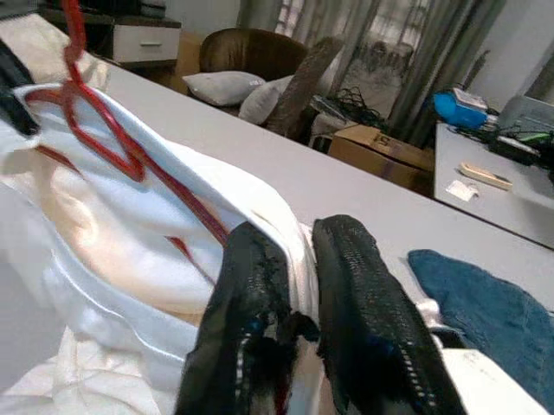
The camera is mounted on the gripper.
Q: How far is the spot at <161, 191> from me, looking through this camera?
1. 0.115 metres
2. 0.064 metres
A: 1
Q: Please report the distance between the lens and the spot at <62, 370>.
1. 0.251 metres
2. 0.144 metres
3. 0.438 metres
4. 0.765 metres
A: 1
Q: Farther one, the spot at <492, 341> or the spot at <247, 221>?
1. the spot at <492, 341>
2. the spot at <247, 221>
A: 1
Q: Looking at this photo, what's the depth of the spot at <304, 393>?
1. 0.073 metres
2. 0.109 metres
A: 1
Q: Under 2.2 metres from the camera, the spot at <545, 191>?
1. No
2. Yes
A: 2
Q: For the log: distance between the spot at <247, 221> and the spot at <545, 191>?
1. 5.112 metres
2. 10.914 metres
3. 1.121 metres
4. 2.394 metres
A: 3
